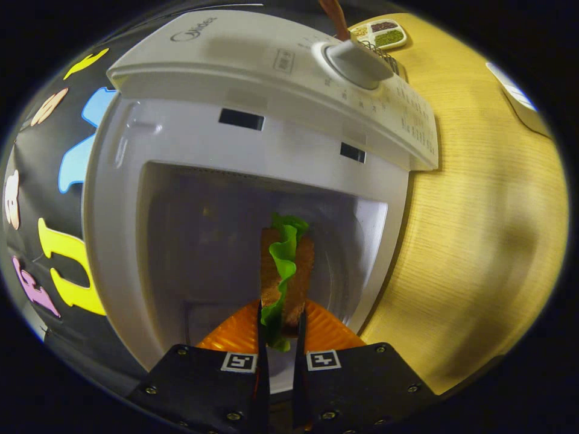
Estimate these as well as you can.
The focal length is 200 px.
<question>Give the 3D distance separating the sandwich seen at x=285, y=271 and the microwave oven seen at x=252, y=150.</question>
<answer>Approximately 7.3 centimetres.</answer>
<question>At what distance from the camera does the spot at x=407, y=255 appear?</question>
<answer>Approximately 16.4 centimetres.</answer>
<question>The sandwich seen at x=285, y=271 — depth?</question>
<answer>Approximately 10.3 centimetres.</answer>
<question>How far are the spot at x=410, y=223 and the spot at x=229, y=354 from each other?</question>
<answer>Approximately 18.8 centimetres.</answer>
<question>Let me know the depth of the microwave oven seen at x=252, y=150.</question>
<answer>Approximately 8.1 centimetres.</answer>
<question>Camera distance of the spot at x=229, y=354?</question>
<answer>Approximately 5.8 centimetres.</answer>
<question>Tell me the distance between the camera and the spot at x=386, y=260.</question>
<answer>Approximately 15.6 centimetres.</answer>
